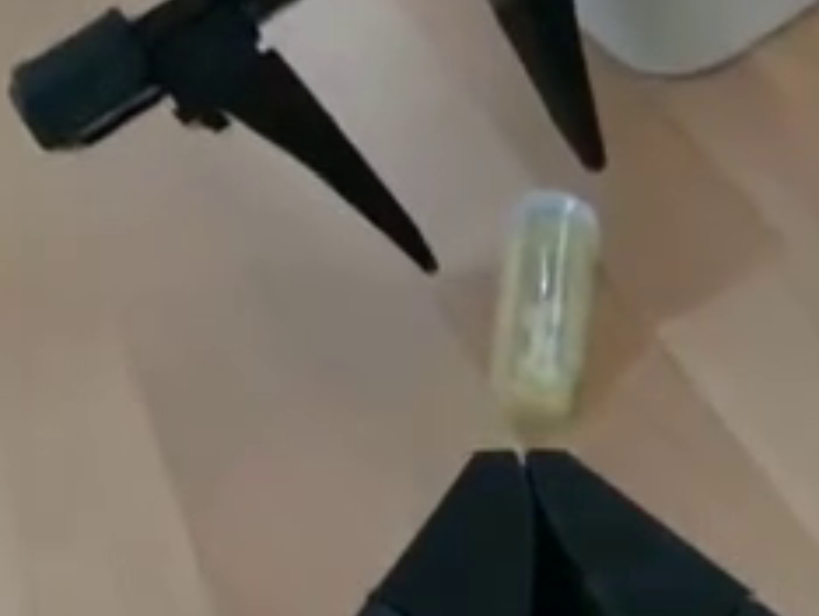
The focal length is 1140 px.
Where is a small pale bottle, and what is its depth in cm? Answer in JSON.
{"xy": [547, 271], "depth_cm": 33.3}
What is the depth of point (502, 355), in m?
0.323
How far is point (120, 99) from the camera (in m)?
0.270
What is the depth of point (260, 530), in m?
0.312
